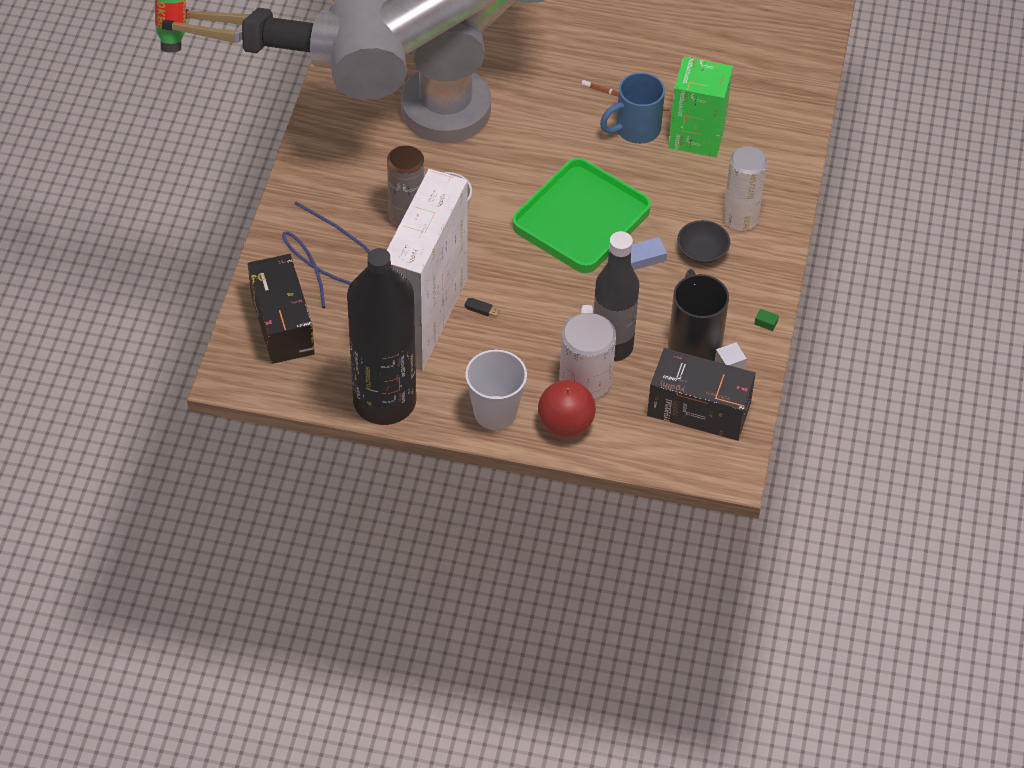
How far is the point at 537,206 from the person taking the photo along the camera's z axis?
3.616 metres

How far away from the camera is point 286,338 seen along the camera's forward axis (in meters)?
3.403

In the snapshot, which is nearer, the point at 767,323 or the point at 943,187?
the point at 767,323

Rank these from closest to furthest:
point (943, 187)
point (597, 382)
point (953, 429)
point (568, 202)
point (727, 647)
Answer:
point (597, 382) < point (568, 202) < point (727, 647) < point (953, 429) < point (943, 187)

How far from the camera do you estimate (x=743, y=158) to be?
3505 millimetres

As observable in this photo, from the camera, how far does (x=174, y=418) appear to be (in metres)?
4.254

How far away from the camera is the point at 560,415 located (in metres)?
3.321

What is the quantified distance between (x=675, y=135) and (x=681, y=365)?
0.463m

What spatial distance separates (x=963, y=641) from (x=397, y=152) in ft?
4.208

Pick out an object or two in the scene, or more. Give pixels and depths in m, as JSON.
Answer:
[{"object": "can", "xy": [403, 180], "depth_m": 3.494}, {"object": "box", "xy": [700, 106], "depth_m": 3.604}]

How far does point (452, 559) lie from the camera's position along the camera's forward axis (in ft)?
13.431

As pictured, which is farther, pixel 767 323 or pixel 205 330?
pixel 205 330

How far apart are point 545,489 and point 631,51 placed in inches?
31.41

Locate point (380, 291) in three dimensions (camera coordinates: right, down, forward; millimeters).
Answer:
(-170, -120, 3176)

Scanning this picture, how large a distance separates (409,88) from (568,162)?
27.3 cm

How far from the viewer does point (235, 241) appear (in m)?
4.491

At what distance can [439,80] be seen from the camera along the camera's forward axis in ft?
11.786

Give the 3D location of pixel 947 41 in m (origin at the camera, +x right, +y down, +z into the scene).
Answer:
(0.855, -0.673, 4.825)
